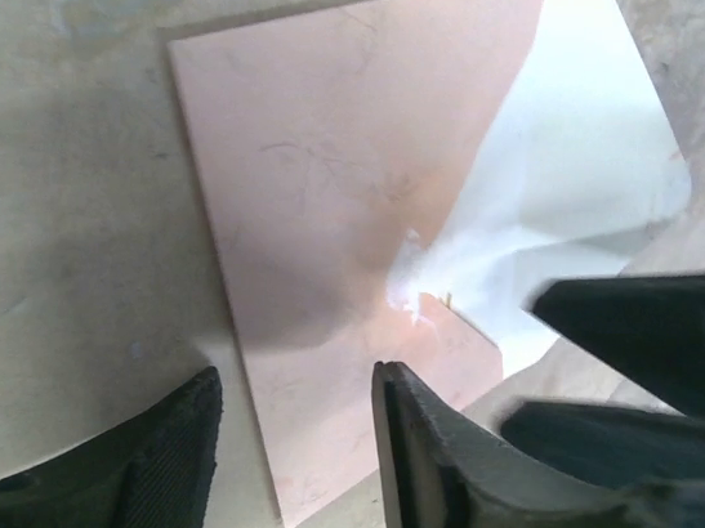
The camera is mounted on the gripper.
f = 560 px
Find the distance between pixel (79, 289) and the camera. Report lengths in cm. 11.6 cm
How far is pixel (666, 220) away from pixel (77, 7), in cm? 27.1 cm
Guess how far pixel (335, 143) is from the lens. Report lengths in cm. 13.9 cm
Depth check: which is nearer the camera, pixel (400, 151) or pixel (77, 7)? Pixel (77, 7)
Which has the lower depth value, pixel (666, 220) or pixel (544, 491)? Pixel (544, 491)
